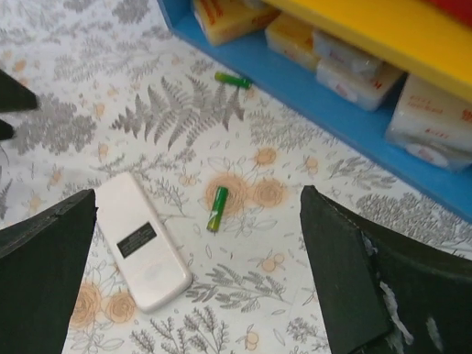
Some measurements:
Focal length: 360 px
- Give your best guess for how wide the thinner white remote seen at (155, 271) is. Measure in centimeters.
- 5.2 centimeters
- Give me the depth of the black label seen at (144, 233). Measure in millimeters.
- 334 millimeters
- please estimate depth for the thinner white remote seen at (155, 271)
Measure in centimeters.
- 31.6 centimeters
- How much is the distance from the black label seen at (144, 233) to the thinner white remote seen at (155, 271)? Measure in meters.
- 0.037 meters
